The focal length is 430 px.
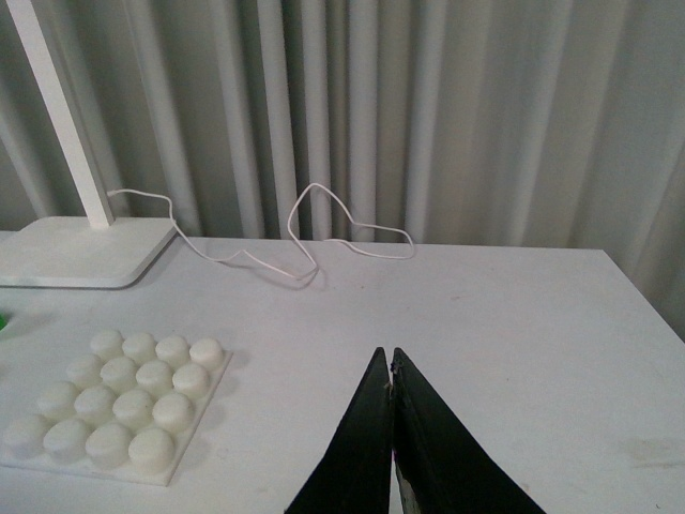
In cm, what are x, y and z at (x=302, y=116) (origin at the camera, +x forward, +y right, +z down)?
(54.7, -5.2, -18.8)

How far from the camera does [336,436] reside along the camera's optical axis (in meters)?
0.07

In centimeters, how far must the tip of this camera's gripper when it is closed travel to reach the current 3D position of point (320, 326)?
33.2

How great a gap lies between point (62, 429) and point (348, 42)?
46.8cm

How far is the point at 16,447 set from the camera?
0.956 feet

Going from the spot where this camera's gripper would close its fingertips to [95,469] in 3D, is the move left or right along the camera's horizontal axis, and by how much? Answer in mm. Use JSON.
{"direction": "left", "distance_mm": 174}

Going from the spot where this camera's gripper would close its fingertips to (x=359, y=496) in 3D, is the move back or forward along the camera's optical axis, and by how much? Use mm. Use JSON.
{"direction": "back", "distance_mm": 42}

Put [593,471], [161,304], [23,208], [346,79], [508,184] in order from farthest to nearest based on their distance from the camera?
[23,208] → [508,184] → [346,79] → [161,304] → [593,471]

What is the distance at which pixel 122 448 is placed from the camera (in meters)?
0.28

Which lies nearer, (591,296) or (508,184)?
(591,296)

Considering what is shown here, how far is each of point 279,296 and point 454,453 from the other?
1.369 feet

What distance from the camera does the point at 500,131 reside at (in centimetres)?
54.2

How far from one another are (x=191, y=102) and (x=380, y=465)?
59.6cm

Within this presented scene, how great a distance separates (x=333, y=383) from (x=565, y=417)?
0.18 meters

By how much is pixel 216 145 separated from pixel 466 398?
461 mm

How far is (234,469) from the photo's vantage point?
294mm

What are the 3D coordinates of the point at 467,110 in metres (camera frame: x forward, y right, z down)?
(0.528, 0.154, -0.188)

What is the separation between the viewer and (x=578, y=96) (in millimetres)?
507

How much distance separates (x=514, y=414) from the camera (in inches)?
13.03

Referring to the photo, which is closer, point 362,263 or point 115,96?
point 362,263

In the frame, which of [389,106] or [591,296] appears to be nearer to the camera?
[591,296]

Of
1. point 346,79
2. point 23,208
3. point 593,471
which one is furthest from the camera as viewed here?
point 23,208

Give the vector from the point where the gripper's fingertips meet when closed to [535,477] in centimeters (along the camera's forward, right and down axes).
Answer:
(18.6, 12.3, 12.3)

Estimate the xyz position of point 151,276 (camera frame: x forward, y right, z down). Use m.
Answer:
(0.513, -0.232, 0.018)

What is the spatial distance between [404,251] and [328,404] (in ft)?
0.89

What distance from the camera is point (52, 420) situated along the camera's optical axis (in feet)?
1.00

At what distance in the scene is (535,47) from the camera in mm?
483
